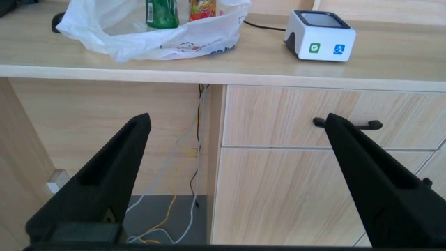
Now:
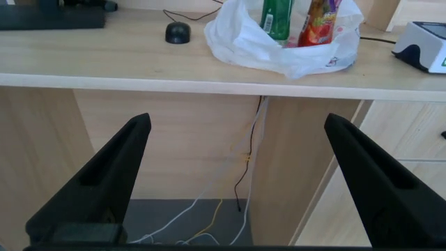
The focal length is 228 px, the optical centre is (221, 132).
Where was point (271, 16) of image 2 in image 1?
[151, 5]
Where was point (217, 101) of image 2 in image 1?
[157, 95]
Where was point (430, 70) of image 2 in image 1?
[299, 57]
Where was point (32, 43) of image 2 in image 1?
out of view
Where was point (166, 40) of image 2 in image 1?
[52, 30]
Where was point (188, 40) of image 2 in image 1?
hidden
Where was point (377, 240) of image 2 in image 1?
on the gripper
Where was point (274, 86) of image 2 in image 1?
[112, 69]
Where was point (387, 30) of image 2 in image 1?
hidden
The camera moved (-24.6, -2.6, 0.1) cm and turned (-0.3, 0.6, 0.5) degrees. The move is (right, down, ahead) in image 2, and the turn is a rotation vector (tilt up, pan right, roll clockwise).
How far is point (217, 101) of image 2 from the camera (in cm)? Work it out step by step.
Same point in image 1: (157, 95)
Lens distortion: small
Without the rotation = (157, 95) rotated by (0.3, -0.6, -0.5) degrees = (154, 94)
Disparity in x = 154 - 217 = -63 px
Pixels from centre = 154 - 221 = -67 px
Depth = (focal length × move right - pixels from centre × move ahead) / disparity = (228 × (-24.6) - (-67) × 0.1) / (-63) = (-5608.8 - (-6.7)) / (-63) = -5602.1 / (-63) = 88.9 cm
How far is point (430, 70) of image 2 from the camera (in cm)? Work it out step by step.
Same point in image 1: (299, 57)
Lens distortion: small
Without the rotation = (299, 57) rotated by (0.3, -0.6, -0.5) degrees = (296, 55)
Disparity in x = 296 - 430 = -134 px
Pixels from centre = 296 - 221 = 75 px
Depth = (focal length × move right - pixels from centre × move ahead) / disparity = (228 × (-24.6) - 75 × 0.1) / (-134) = (-5608.8 - 7.5) / (-134) = -5616.3 / (-134) = 41.9 cm
